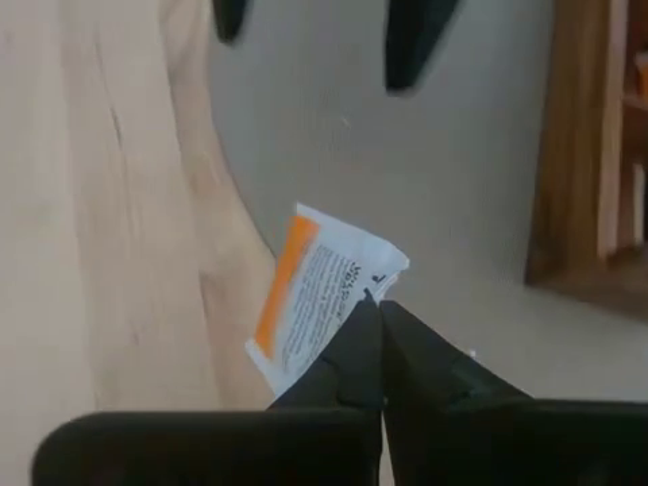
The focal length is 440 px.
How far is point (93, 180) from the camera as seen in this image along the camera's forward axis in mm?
195

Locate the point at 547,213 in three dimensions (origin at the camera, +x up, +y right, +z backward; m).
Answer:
(0.014, 0.107, -0.206)

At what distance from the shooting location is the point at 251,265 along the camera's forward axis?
0.195 meters

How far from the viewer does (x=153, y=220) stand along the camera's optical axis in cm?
19.4

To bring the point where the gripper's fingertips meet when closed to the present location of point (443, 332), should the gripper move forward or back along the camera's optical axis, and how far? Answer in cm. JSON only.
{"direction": "forward", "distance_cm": 8.9}

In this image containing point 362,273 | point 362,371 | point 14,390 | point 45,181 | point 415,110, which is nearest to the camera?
point 362,371

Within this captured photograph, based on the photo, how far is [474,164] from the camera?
224 mm

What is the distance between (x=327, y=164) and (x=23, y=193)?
0.133m

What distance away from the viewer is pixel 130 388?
0.175 m

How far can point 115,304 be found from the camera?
18.3 cm

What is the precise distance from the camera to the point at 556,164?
0.691 ft

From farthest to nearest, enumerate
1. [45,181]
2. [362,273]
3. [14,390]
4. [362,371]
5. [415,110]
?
[415,110], [45,181], [14,390], [362,273], [362,371]

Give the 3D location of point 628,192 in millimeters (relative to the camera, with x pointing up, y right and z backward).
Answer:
(27, 160, -223)

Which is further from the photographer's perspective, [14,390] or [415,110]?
[415,110]

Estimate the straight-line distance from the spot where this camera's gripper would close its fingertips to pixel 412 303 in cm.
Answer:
9.5

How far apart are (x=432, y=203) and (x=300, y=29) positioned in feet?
0.378

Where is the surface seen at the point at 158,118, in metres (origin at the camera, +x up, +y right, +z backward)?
(0.058, -0.077, -0.207)

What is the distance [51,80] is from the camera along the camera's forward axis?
8.03 inches

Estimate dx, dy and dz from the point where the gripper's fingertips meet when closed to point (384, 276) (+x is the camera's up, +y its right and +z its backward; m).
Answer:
(0.010, 0.002, -0.006)

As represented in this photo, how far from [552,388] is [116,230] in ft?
0.682

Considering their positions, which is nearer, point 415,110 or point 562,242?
point 562,242

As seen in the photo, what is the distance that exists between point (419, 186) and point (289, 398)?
171 millimetres

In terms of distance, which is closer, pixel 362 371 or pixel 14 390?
pixel 362 371

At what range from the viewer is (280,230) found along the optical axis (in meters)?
0.200

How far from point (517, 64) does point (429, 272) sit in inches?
5.41

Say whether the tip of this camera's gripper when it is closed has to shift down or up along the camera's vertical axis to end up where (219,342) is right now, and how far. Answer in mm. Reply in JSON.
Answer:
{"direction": "down", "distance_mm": 22}

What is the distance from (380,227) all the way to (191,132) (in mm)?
99
